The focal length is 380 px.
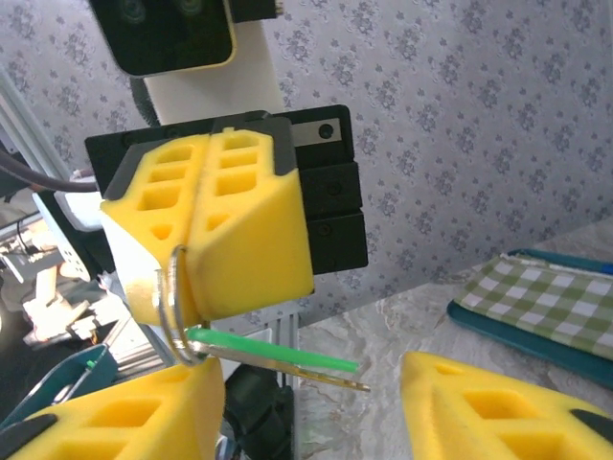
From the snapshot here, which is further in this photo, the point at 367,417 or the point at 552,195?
the point at 552,195

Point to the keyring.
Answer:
(165, 305)

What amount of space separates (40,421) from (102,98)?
0.712m

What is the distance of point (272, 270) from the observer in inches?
3.48

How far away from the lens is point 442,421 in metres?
0.067

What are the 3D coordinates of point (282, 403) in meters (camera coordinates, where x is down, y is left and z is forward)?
(0.248, 0.037, 0.533)

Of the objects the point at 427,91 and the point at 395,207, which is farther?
the point at 395,207

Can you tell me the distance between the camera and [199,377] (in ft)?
0.260

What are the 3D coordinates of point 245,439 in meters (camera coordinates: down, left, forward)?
(0.264, 0.078, 0.468)

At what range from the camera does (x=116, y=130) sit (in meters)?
0.667

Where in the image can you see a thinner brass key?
[320, 378]

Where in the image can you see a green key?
(278,353)

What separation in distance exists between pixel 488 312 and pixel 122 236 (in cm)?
60.7

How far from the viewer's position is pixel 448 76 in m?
0.655

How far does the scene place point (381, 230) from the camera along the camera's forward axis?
75.3 cm

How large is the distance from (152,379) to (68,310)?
1394 millimetres

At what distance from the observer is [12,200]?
774mm

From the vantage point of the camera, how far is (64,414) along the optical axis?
6.5cm

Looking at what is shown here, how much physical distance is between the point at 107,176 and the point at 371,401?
0.500 m

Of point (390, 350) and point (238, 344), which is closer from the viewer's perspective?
point (238, 344)
